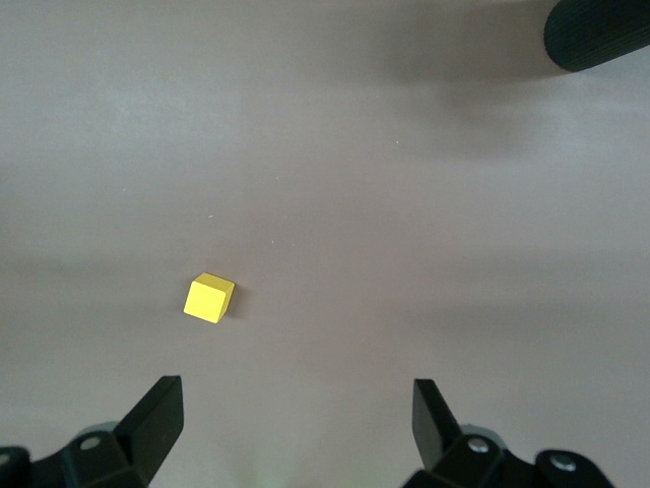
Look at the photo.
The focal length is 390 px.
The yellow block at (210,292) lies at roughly 539mm from the camera.
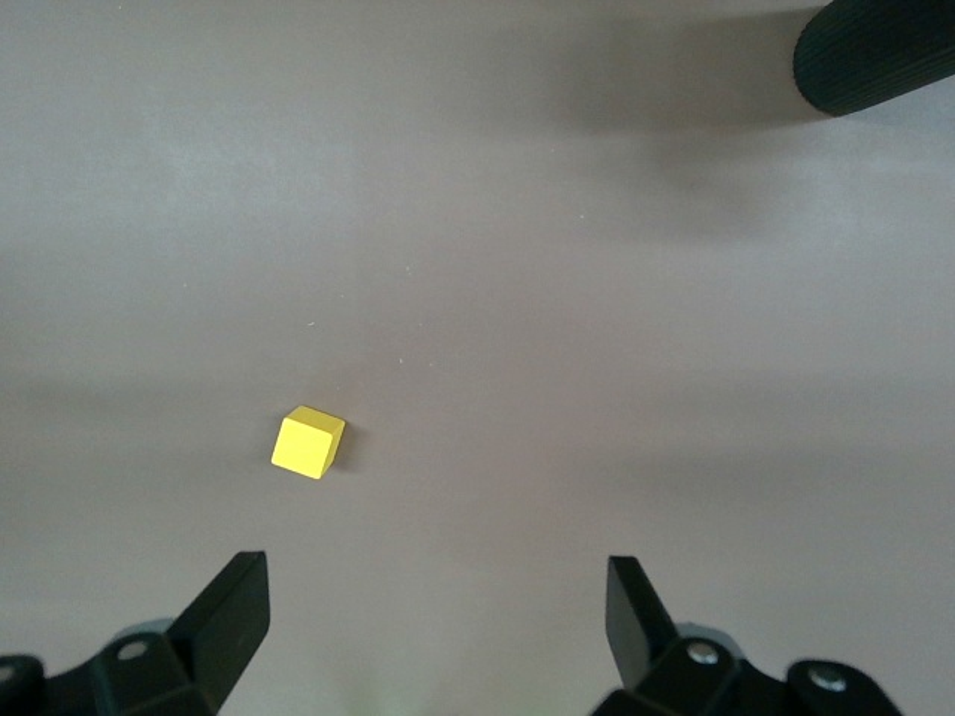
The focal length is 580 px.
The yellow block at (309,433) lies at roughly 544mm from the camera.
